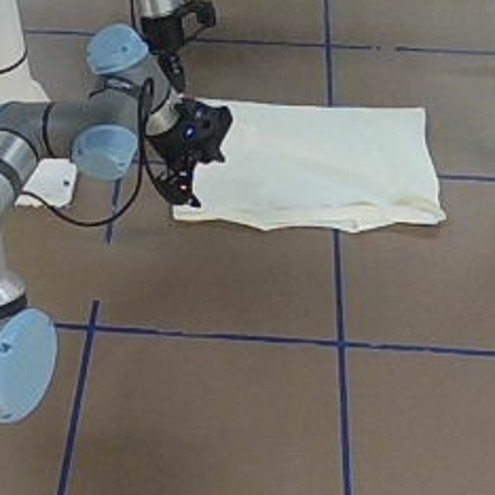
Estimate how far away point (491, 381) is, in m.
1.198
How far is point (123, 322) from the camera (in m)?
1.259
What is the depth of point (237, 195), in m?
1.424
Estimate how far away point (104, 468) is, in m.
1.113
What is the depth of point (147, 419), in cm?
115.6
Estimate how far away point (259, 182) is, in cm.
144.6
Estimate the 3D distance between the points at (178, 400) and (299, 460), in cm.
20.0
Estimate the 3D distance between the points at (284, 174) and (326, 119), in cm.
17.2
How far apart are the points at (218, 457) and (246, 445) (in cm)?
4.6
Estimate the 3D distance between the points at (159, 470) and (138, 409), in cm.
10.8
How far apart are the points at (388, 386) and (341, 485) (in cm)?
18.8
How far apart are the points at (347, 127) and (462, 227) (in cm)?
30.8
